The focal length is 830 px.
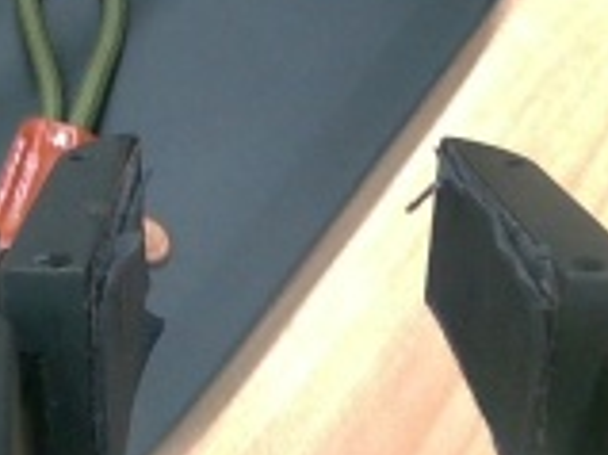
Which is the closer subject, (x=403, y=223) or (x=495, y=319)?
(x=495, y=319)

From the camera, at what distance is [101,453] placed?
81 mm

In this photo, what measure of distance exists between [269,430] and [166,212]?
0.217 ft

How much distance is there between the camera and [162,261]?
0.227 m

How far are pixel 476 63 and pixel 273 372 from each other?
0.113 meters

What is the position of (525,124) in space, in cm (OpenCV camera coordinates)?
(6.6, -3.1, 25.5)

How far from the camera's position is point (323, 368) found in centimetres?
22.7

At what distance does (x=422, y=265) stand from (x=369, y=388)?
0.038 metres

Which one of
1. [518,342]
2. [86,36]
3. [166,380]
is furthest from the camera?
[86,36]

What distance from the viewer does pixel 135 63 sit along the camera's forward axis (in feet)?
0.792

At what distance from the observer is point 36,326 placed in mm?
76

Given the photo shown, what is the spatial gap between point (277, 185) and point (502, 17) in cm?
9.1

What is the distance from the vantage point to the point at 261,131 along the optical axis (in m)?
0.242

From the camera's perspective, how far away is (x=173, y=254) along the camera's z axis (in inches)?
9.02

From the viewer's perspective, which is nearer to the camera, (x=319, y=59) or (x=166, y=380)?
(x=166, y=380)

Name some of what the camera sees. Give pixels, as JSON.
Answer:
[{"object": "orange tag", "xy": [24, 173]}]

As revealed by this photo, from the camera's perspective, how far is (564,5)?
268 mm

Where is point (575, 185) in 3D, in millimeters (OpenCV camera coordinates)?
(80, -12, 253)
